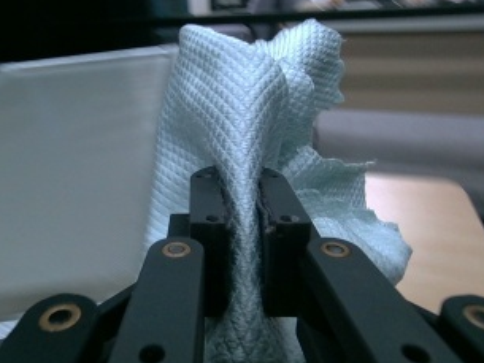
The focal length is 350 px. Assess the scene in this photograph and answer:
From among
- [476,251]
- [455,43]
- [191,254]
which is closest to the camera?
[191,254]

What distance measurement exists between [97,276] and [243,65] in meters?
0.358

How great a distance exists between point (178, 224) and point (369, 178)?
505 mm

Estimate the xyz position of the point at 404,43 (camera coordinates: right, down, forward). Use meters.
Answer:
(0.653, -0.562, 1.459)

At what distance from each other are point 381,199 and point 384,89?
1217 mm

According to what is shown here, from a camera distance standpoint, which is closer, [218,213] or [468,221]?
[218,213]

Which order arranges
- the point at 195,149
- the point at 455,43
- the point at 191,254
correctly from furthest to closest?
the point at 455,43 > the point at 195,149 > the point at 191,254

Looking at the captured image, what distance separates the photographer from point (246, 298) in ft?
0.265

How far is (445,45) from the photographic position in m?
1.429

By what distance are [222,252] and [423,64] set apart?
5.447 feet

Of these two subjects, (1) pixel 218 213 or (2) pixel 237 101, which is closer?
(1) pixel 218 213

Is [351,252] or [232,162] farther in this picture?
[232,162]

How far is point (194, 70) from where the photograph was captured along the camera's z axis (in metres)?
0.119

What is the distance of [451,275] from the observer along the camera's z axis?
0.387 meters

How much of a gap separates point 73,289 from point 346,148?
188.2 centimetres

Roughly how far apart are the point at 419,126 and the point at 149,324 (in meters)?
2.479

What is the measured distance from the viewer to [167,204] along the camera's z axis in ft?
0.412

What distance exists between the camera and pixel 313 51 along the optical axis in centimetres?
15.2

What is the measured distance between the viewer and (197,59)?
0.389 ft

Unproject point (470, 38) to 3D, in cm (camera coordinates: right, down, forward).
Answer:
(86.9, -54.8, 139.9)

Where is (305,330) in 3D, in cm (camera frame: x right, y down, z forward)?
(1.3, 3.1, 7.4)

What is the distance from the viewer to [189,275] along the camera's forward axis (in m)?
0.064

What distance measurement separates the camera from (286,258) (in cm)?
7.9
